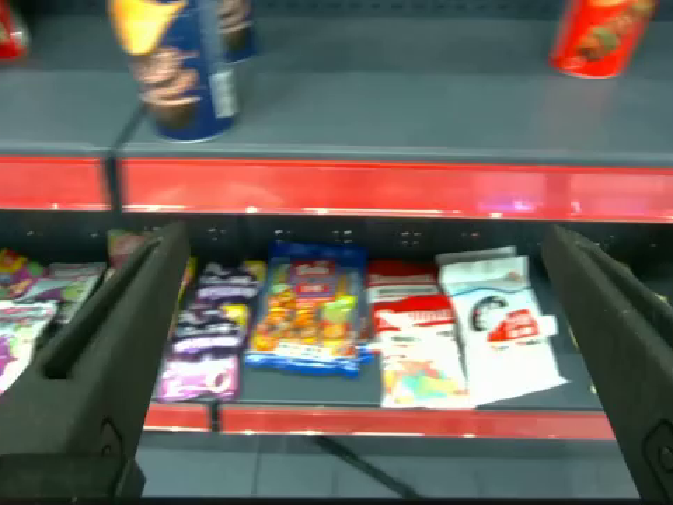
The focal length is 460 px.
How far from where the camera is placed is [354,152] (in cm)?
33.6

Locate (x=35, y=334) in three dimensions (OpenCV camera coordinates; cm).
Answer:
(-42.5, 11.6, 64.1)

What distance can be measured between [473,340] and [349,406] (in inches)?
7.91

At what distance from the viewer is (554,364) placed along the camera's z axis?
2.156 feet

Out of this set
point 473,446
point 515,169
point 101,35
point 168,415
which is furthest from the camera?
point 473,446

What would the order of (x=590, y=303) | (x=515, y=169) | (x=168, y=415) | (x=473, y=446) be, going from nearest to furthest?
(x=590, y=303)
(x=515, y=169)
(x=168, y=415)
(x=473, y=446)

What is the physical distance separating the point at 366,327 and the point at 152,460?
1.912 ft

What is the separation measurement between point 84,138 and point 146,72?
0.084 meters

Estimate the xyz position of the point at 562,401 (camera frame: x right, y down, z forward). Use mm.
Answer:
(317, 210, 640)

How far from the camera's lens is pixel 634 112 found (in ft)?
1.258

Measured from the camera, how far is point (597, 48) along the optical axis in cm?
41.2

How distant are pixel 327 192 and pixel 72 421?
27.9cm

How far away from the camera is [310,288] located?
712 millimetres

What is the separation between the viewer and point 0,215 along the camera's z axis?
0.767 metres

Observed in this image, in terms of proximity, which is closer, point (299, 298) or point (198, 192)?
point (198, 192)

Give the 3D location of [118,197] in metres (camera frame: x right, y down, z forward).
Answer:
(-0.168, -0.043, 0.352)

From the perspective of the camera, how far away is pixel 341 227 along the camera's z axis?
30.43 inches

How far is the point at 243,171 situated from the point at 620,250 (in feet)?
2.383

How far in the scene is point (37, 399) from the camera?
0.242 feet

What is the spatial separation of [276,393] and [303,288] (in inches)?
6.45

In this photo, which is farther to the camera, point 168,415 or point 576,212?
point 168,415

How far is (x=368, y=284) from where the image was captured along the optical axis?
750 millimetres

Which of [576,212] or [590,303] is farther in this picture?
[576,212]
